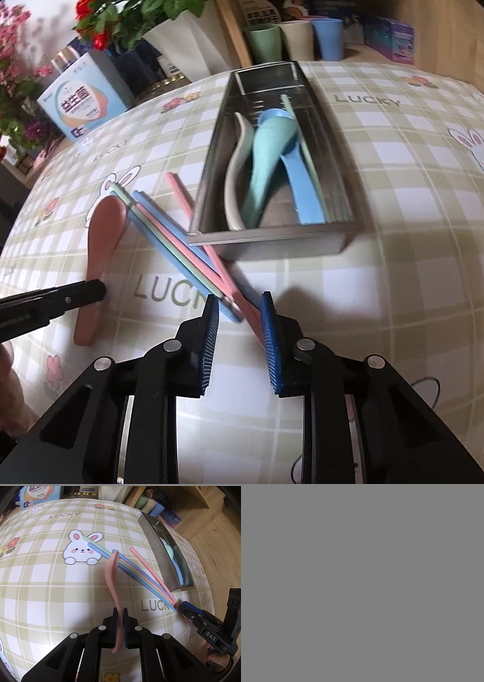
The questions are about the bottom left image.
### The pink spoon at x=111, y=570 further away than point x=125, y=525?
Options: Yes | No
No

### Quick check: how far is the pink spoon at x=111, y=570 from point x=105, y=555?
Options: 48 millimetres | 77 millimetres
48 millimetres

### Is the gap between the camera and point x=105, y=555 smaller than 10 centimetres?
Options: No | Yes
No

